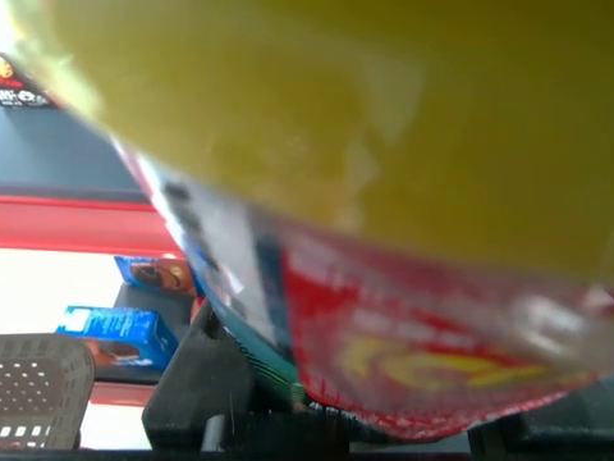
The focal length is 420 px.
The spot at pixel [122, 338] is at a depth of 517 mm.
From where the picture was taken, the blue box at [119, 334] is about 519 mm away.
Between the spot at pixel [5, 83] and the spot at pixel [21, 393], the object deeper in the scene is the spot at pixel [5, 83].
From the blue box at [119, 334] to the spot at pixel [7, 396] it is 242 mm.
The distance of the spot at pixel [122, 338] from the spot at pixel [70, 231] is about 277 mm.
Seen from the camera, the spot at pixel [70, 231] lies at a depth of 283 mm.
